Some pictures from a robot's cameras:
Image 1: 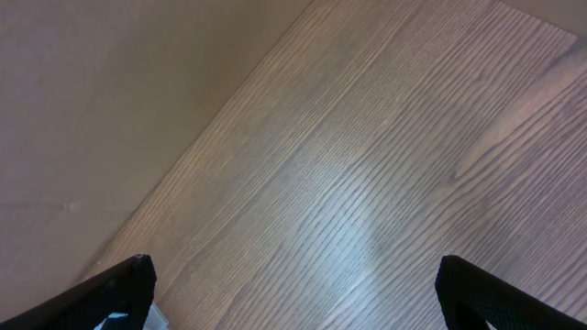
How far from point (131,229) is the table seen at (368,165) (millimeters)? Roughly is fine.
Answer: 455mm
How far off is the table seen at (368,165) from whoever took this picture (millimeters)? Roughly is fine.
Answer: 459mm
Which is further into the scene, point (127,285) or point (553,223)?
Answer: point (553,223)
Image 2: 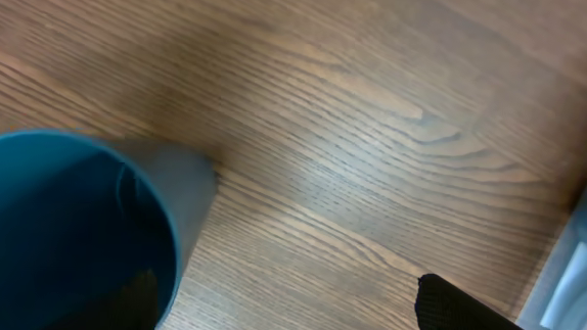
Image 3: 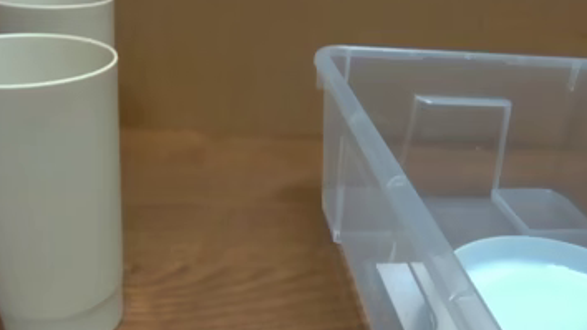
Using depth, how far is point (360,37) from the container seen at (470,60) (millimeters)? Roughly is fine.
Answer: 149mm
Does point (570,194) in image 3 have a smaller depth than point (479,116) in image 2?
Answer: no
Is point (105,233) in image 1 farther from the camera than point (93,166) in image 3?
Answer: yes
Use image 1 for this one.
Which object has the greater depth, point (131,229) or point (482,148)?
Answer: point (131,229)
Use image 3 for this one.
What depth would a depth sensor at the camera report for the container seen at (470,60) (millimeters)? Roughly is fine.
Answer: 458mm
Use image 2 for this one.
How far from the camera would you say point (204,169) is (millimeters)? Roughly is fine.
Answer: 251mm
